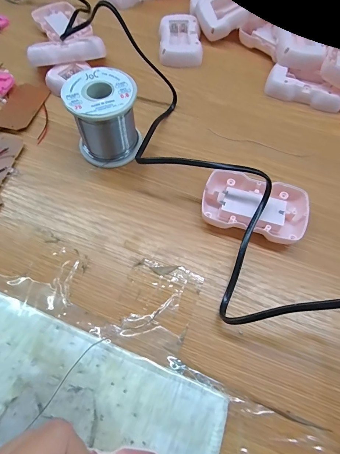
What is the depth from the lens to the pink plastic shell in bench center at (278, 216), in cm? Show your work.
Edge pixels: (203, 194), (308, 220)
Actual size across the line of sight ≈ 9.7 cm
Size in the image = sqrt((308 - 203)^2 + (220 - 194)^2) = 108 px
Focal length ≈ 290 px
Distance from the camera = focal length * actual size / size in the image = 290 * 9.7 / 108 = 26.0 cm
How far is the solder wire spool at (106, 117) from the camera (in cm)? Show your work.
Edge pixels: (101, 67), (101, 167)
Actual size across the line of sight ≈ 9.4 cm
Size in the image = 167 - 67 = 100 px
Distance from the camera = focal length * actual size / size in the image = 290 * 9.4 / 100 = 27.3 cm
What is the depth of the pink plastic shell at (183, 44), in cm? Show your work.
Edge pixels: (180, 14), (180, 67)
Actual size across the line of sight ≈ 6.9 cm
Size in the image = 67 - 14 = 53 px
Distance from the camera = focal length * actual size / size in the image = 290 * 6.9 / 53 = 37.8 cm
